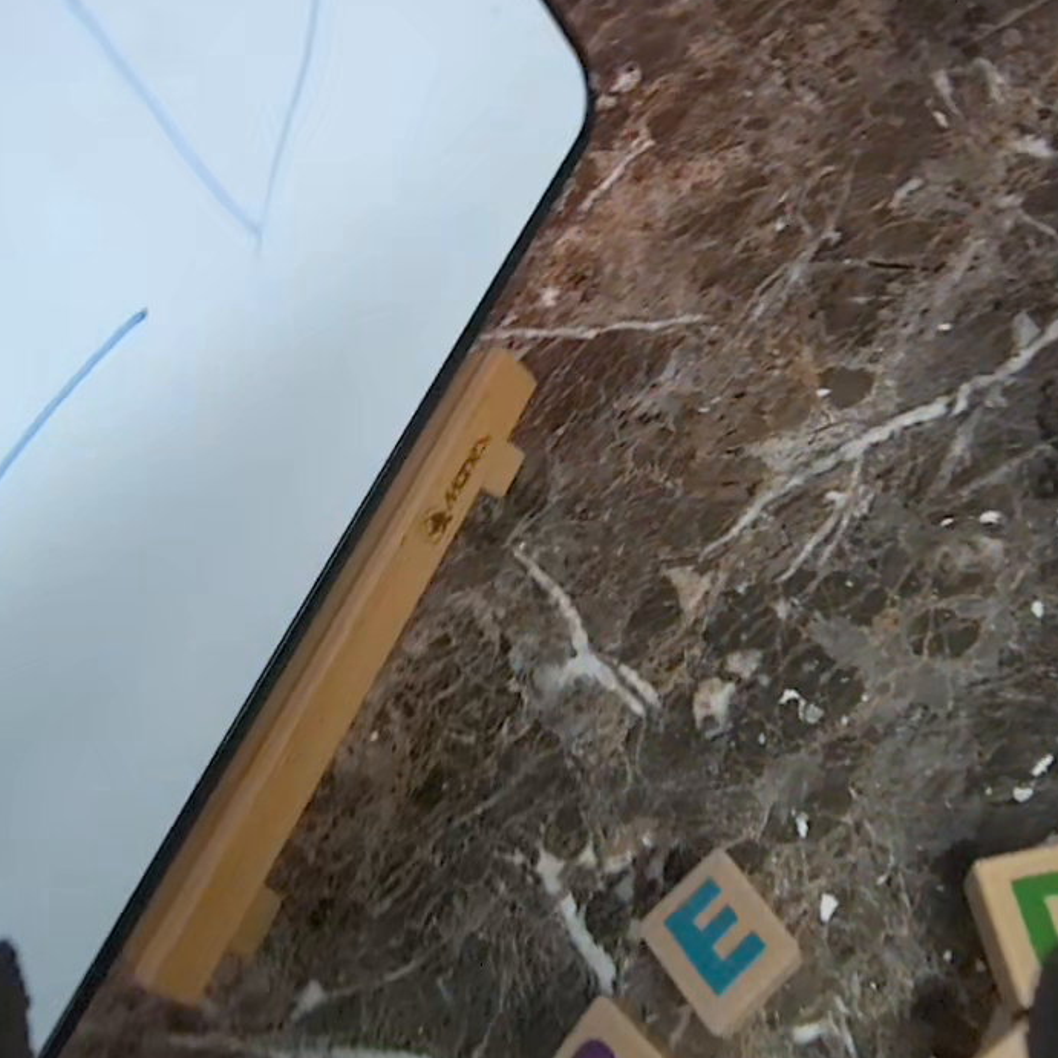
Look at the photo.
Input: The block seen at 717,936 — how wide is it in reality?
Output: Around 3.0 centimeters, I'd say.
Input: How much distance separates the camera from the block seen at 717,936?
Output: Roughly 25.6 centimeters from the viewpoint.
Input: So how far away from us is the wooden stand in this picture?
Output: Approximately 26.8 centimeters.
Input: In three-dimensional space, how far apart are the wooden stand seen at 207,916 and the block seen at 717,936?
Output: approx 13.1 centimeters
